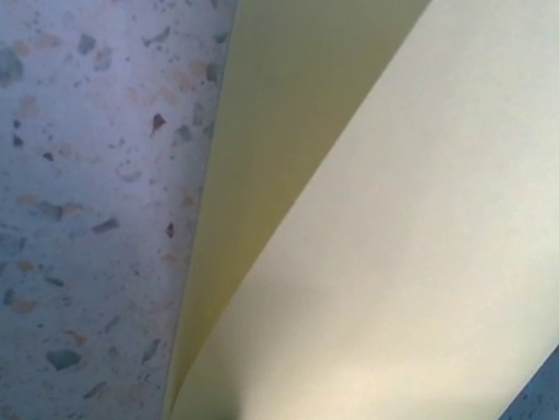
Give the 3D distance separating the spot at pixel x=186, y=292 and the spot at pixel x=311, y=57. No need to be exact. 4 centimeters
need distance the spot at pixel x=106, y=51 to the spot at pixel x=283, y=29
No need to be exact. 3 centimeters
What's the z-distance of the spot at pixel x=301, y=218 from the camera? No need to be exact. 9 centimeters
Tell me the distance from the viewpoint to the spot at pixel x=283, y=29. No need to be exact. 8 centimeters
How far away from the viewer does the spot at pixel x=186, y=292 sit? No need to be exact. 8 centimeters
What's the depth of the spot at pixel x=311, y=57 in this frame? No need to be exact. 8 centimeters
